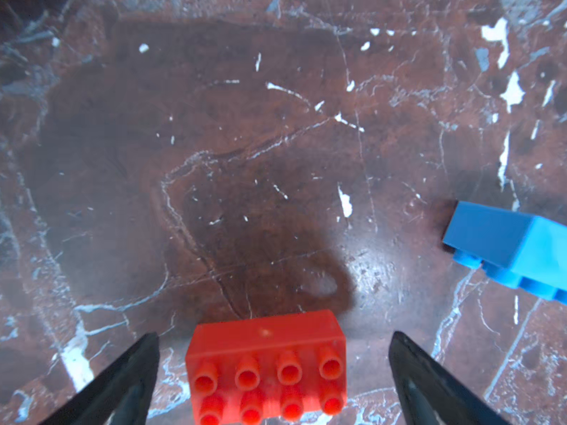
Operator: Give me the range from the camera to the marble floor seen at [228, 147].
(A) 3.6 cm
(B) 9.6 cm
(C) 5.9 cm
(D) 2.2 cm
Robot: B
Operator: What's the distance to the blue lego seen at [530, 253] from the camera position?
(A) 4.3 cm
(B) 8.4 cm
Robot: B
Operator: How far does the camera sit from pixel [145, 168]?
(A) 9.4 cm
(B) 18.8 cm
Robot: A
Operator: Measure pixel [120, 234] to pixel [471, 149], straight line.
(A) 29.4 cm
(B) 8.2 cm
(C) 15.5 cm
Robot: C
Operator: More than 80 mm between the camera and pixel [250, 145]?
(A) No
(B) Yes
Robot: B
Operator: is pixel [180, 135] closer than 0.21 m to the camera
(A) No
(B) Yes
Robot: B
